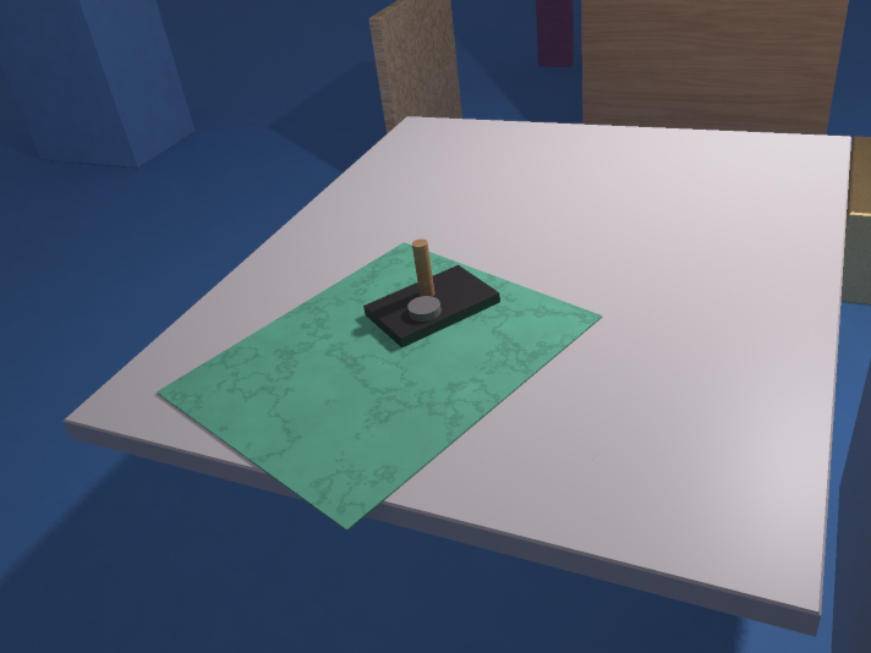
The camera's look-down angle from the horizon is 35°.
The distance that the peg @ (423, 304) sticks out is 1 cm.
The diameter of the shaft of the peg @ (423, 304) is 4 cm.
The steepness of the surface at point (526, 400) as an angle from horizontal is 0°.
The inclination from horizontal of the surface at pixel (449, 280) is 0°.
